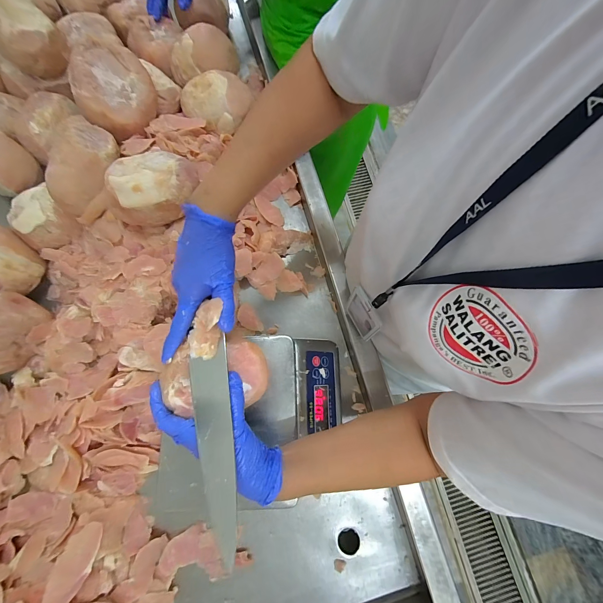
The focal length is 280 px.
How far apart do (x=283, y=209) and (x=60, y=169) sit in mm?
378

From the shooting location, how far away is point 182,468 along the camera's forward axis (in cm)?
37.9

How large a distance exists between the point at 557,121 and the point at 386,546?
56.2cm

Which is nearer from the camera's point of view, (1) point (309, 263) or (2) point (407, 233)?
(2) point (407, 233)

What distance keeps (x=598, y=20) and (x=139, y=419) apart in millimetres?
629

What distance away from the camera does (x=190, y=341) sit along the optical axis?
1.007 ft

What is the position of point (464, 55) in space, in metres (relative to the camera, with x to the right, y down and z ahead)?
(0.104, -0.157, 0.181)

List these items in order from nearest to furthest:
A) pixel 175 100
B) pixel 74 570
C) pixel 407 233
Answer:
1. pixel 407 233
2. pixel 74 570
3. pixel 175 100

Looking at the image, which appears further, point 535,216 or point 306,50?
point 306,50

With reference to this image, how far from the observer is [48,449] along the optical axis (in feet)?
1.506

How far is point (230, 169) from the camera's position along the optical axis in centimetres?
29.5

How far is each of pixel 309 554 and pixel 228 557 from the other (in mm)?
128

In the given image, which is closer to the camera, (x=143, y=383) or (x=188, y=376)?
(x=188, y=376)

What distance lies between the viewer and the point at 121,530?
1.438 ft

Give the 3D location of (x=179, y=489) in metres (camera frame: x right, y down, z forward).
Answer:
(-0.162, 0.248, 0.373)

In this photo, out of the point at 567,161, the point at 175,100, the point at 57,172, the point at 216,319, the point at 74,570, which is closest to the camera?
the point at 567,161

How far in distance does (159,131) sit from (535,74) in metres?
0.602

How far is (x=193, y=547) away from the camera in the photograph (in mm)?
440

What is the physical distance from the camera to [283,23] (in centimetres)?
56.4

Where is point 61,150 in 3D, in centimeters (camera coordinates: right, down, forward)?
(-39.1, -24.5, 45.9)

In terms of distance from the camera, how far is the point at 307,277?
555mm

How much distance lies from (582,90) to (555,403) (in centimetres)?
17.3

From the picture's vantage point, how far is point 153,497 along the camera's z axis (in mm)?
471
